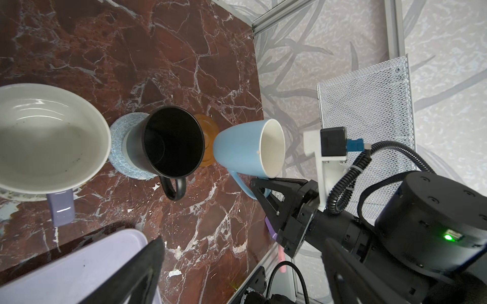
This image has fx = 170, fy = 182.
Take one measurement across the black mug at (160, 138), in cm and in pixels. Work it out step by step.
Real size ≈ 8.9 cm
Opposite edges: (141, 121), (195, 170)
Apparent size = √((195 - 141)² + (170 - 121)²) = 73 px
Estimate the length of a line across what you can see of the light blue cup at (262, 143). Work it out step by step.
Real size ≈ 11.0 cm
Opposite edges: (229, 173), (281, 127)
Apparent size = √((281 - 229)² + (173 - 127)²) = 69 px
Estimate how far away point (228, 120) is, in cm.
46.2
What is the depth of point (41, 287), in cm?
19.4
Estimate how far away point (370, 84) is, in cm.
46.0
